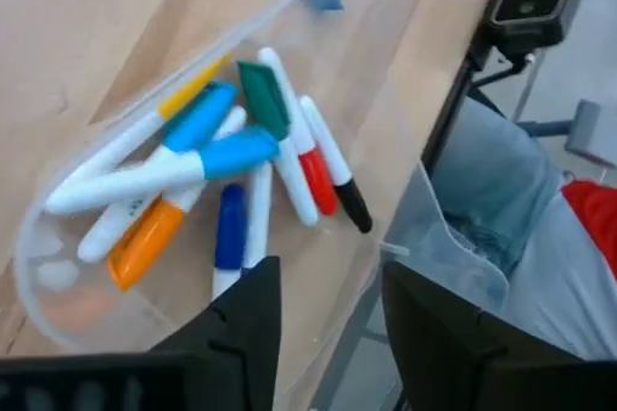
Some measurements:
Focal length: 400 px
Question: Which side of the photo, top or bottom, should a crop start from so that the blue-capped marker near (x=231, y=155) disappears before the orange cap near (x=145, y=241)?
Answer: Top

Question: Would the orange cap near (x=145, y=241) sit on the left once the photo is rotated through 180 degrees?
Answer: No

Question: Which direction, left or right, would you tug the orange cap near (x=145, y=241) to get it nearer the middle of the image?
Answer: Right

